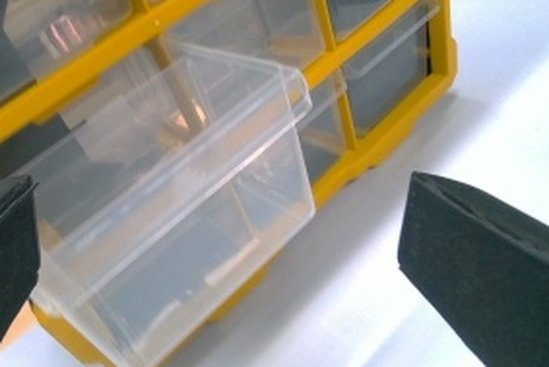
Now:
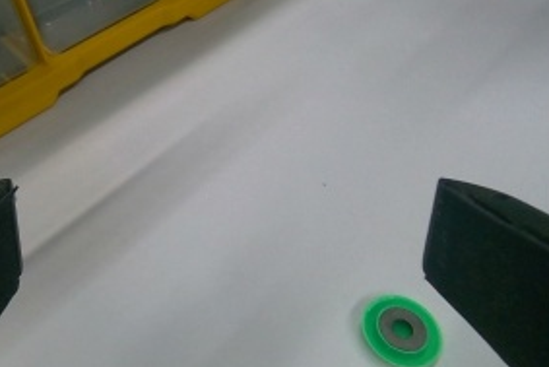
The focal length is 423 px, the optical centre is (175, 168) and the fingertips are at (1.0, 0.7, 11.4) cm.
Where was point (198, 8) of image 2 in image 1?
[379, 157]
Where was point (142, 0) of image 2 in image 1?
[326, 163]
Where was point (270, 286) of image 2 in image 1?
out of view
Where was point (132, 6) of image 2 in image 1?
[319, 171]
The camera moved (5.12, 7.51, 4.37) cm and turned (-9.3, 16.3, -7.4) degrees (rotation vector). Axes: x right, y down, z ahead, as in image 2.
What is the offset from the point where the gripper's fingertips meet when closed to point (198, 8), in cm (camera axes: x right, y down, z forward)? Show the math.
Same point in image 1: (379, 157)
Lens distortion: small
Corrected for the turn = (379, 157) rotated by (9.3, -16.3, 7.4) degrees = (251, 108)
Parallax in y = 108 - 8 = 100 px
Pixels from centre = 108 - 168 = -60 px
Depth = (focal length × move down - pixels from centre × move ahead) / parallax = (423 × 7.51 - (-60) × 4.37) / 100 = (3176.73 - (-262.2)) / 100 = 3438.93 / 100 = 34.4 cm
Right of the camera = (x - centre x) × depth / focal length = (198 - 175) × 34.4 / 423 = 1.9 cm
Down from the camera = (y - centre y) × depth / focal length = (8 - 168) × 34.4 / 423 = -13.0 cm
From the fingertips = (right, down, depth) - fingertips = (1.9, -13.0, 34.4) - (1.0, 0.7, 11.4) = (0.9, -13.7, 23.0) cm
Between the fingers? no
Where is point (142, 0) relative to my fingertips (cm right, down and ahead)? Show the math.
Same point in image 1: (326, 163)
Lens distortion: small
Corrected for the turn = (326, 163) rotated by (9.3, -16.3, 7.4) degrees = (205, 107)
Parallax in y = 107 - 0 = 107 px
Pixels from centre = 107 - 168 = -61 px
Depth = (focal length × move down - pixels from centre × move ahead) / parallax = (423 × 7.51 - (-61) × 4.37) / 107 = (3176.73 - (-266.57)) / 107 = 3443.3 / 107 = 32.2 cm
Right of the camera = (x - centre x) × depth / focal length = (142 - 175) × 32.2 / 423 = -2.5 cm
Down from the camera = (y - centre y) × depth / focal length = (0 - 168) × 32.2 / 423 = -12.8 cm
From the fingertips = (right, down, depth) - fingertips = (-2.5, -12.8, 32.2) - (1.0, 0.7, 11.4) = (-3.5, -13.5, 20.8) cm
Between the fingers? no
